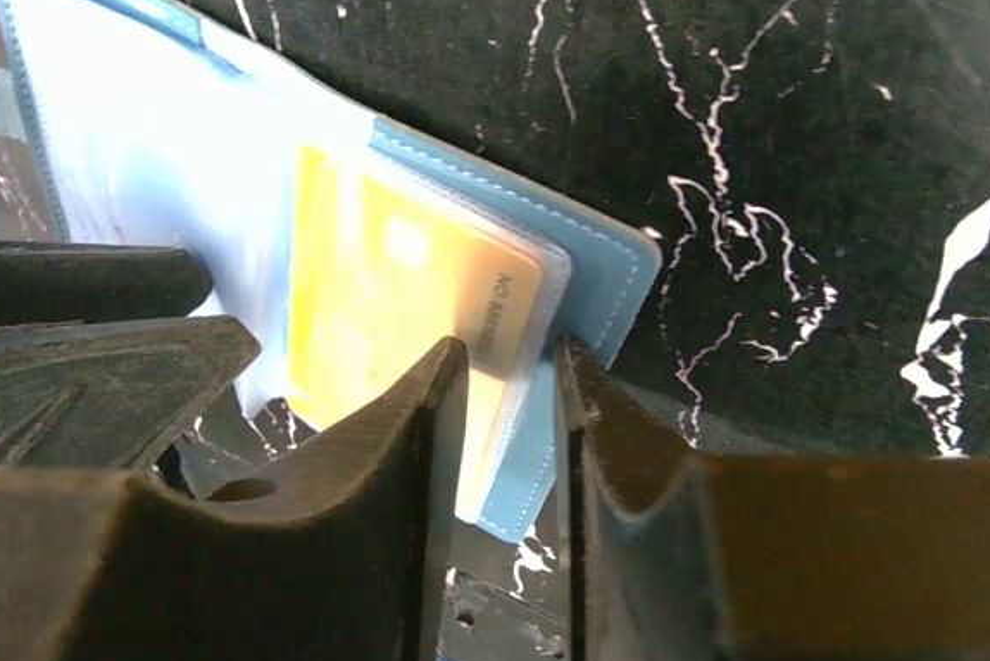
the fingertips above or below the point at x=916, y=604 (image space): above
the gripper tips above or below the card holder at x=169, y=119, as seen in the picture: below
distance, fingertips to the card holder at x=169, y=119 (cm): 9
